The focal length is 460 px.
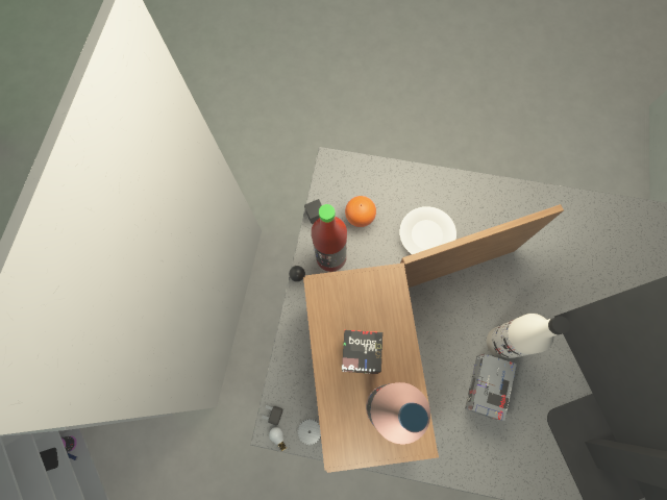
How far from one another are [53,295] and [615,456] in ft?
3.519

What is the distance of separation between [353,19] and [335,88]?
44.1 centimetres

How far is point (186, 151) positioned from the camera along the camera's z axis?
115.9 cm

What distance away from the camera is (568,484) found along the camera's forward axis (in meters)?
0.975

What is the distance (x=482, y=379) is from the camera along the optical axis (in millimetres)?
983

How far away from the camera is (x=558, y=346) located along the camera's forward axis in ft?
3.480

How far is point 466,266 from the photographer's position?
1.092 meters

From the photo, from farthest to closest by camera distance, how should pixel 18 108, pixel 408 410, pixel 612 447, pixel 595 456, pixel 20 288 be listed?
pixel 18 108, pixel 595 456, pixel 612 447, pixel 20 288, pixel 408 410

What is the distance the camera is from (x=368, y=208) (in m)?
1.100

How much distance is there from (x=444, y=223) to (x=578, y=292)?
14.06 inches

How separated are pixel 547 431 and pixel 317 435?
0.508m

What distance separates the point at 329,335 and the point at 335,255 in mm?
234

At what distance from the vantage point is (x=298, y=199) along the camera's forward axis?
2.134 meters

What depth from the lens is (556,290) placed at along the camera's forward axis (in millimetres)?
1100

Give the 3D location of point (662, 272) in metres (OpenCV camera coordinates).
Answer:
(0.797, 0.054, 1.106)

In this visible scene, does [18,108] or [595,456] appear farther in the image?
[18,108]

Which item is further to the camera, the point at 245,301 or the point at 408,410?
the point at 245,301

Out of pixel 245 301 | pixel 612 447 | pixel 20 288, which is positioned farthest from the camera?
pixel 245 301

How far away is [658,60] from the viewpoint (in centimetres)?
231.2

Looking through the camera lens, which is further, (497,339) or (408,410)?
(497,339)

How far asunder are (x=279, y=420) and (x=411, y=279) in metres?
0.431

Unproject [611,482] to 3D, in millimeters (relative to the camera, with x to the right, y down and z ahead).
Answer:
(588, 493, 966)

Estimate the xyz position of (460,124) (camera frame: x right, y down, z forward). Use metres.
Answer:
(0.619, -0.614, 2.231)
